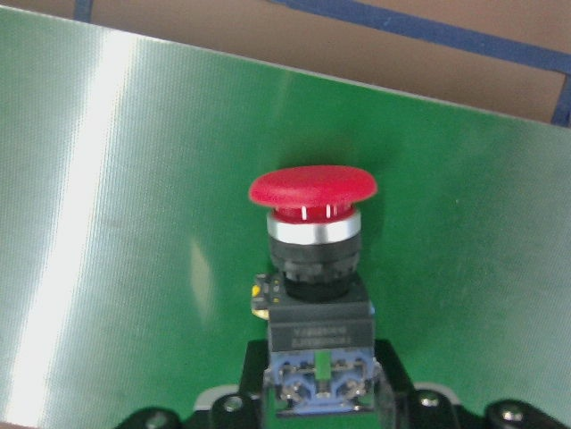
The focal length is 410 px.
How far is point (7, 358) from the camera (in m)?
0.16
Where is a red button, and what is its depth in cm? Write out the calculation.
Location: (312, 194)
Opposite edges: (250, 195), (375, 192)
Apparent span = sqrt((375 - 250)**2 + (195 - 192)**2) = 125 px
Actual span ~ 4.0 cm
Depth = focal length * actual span / apparent span = 410 * 4.0 / 125 = 13.1 cm
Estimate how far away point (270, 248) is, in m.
0.14
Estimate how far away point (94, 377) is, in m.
0.16
